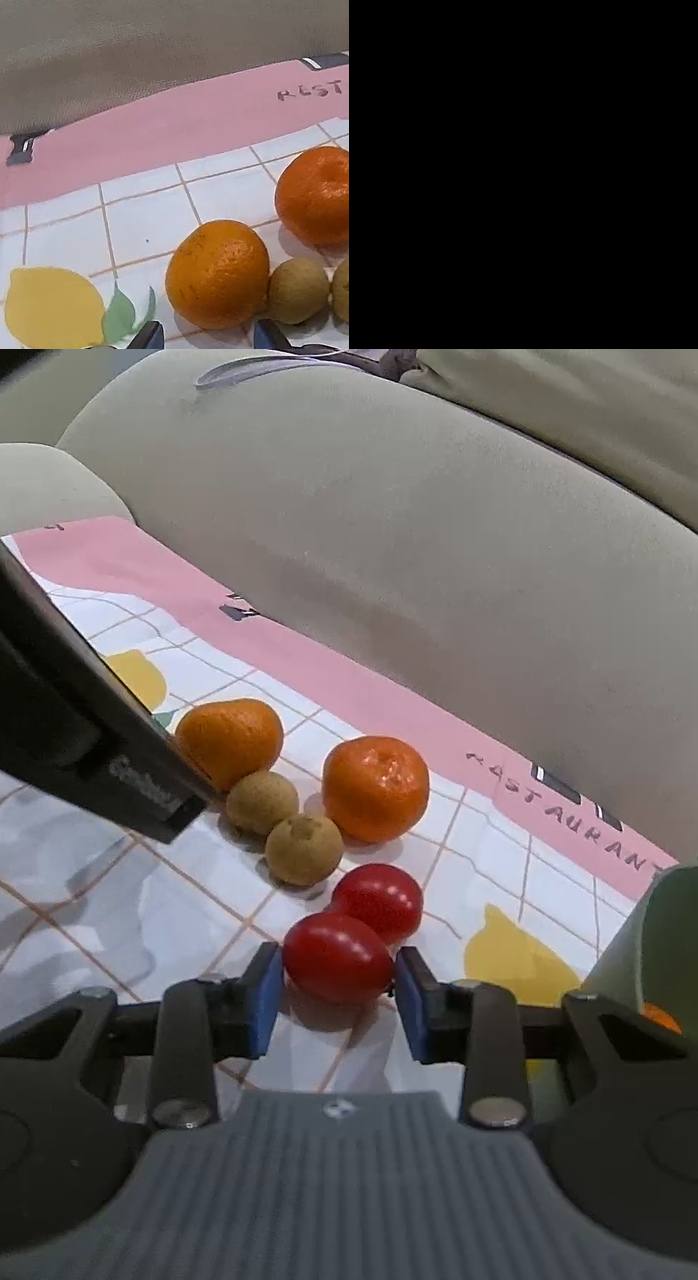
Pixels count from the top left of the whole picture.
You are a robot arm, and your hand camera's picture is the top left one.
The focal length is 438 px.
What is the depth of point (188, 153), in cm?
27.8
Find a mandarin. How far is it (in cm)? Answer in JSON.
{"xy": [217, 273], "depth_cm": 16.6}
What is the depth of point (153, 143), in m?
0.291
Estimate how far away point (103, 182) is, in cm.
26.6
